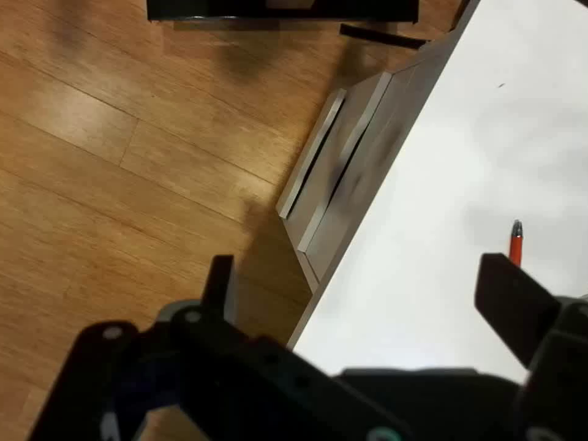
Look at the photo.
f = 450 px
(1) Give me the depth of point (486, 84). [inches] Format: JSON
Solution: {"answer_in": 19.9}
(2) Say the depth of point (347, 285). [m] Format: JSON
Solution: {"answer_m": 0.531}
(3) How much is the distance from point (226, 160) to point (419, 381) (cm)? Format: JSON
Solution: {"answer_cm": 120.6}
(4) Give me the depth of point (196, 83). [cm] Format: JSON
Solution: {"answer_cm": 122.0}
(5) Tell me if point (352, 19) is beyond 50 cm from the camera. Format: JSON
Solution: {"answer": true}
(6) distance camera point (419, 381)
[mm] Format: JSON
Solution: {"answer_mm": 96}
